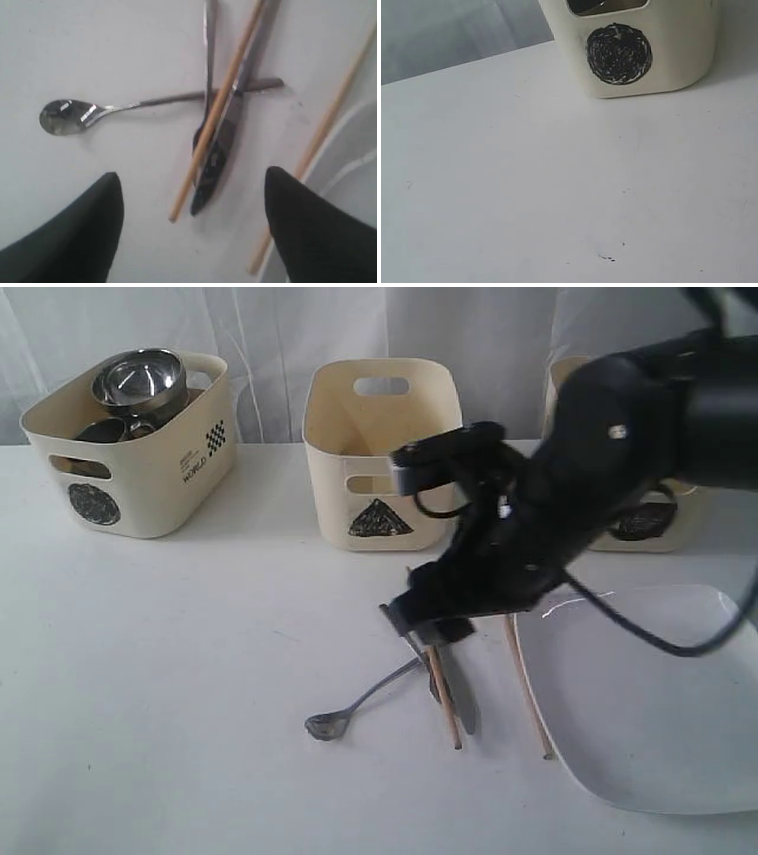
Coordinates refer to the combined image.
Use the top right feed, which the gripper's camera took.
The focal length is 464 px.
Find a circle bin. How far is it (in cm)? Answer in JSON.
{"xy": [636, 48], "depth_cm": 45.0}
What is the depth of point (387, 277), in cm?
36.7
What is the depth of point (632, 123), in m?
0.459
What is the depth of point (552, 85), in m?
0.569
